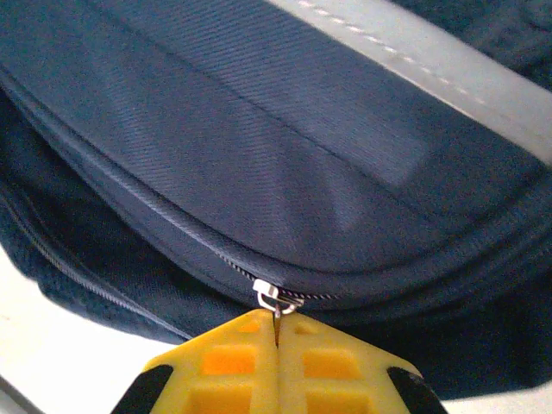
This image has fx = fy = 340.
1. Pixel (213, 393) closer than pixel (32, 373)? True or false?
true
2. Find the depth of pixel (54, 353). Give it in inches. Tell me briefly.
Around 10 inches.
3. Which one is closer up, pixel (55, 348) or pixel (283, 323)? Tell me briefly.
It's pixel (283, 323).
